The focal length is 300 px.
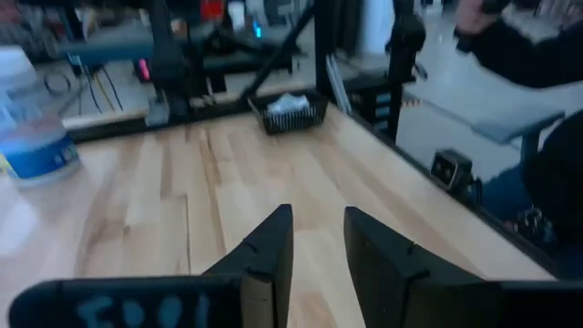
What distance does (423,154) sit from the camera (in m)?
1.987

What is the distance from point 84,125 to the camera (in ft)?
2.259

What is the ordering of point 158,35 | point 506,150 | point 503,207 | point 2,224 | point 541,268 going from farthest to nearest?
point 506,150, point 503,207, point 158,35, point 2,224, point 541,268

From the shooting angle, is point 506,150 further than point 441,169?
Yes

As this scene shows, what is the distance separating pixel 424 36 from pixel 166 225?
2.415 feet

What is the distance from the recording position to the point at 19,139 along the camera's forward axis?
46.5 cm

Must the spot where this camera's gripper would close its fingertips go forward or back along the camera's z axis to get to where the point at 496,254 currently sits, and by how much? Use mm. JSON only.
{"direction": "forward", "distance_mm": 219}

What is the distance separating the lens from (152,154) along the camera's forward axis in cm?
58.1

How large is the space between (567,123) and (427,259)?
0.787 meters

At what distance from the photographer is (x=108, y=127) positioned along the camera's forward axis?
2.201ft

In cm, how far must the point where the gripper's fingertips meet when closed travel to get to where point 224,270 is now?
5.4

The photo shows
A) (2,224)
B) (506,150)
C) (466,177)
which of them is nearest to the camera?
(466,177)

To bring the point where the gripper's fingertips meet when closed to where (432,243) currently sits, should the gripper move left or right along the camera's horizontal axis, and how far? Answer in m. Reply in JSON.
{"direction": "right", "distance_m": 0.154}

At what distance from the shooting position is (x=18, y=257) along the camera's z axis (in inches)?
14.70

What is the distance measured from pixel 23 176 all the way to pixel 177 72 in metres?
0.325

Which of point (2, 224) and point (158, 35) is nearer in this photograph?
point (2, 224)

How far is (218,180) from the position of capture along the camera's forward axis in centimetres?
49.1

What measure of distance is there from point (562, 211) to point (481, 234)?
0.379m

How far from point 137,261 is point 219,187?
161mm

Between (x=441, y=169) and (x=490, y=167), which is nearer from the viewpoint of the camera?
(x=441, y=169)

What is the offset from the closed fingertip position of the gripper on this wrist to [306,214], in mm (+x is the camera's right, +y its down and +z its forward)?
(7, 47, 298)

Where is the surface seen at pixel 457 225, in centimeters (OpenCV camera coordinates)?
(20.7, 7.4, 37.0)

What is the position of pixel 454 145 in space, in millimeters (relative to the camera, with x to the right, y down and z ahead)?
(1129, -150, 2069)

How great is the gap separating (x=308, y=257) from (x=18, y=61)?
20.54 inches

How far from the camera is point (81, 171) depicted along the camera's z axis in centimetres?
54.3

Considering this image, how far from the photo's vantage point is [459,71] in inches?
129.89

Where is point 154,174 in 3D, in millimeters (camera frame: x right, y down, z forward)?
(-247, 14, 519)
